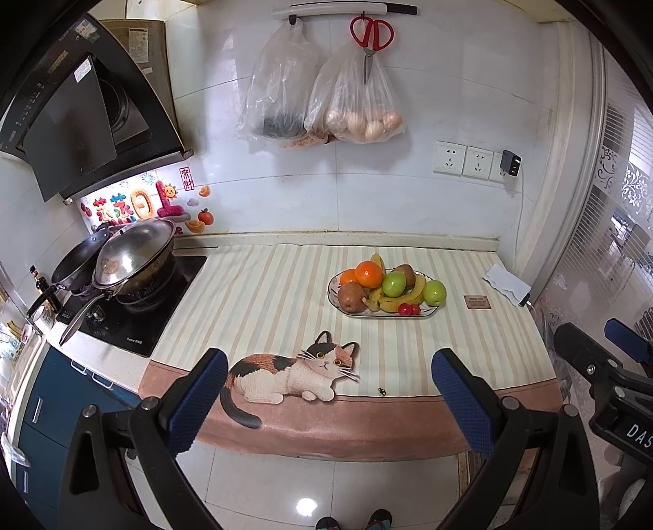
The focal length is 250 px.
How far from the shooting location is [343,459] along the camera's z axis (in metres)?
0.433

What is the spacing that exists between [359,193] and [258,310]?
419mm

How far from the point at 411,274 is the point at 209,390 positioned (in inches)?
21.88

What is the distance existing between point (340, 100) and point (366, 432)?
647 mm

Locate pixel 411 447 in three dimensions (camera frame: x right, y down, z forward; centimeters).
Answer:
(15.7, 32.1, 37.5)

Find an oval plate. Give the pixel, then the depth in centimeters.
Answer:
[425,313], 54.5 centimeters

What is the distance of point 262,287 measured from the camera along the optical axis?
0.663 m

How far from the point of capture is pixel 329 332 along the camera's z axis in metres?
0.545

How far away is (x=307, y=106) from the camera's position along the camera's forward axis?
1.432 feet

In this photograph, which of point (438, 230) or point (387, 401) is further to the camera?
point (438, 230)

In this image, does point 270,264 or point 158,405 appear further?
point 270,264

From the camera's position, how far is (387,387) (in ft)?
1.434

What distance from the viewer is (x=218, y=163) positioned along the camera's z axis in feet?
2.066

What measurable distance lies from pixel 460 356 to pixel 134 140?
1.007 metres

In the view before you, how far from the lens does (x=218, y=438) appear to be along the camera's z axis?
43.8 cm

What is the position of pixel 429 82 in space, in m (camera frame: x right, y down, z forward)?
(0.245, -0.472, 0.431)

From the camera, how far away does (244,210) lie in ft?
2.432

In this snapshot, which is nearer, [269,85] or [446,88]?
[269,85]
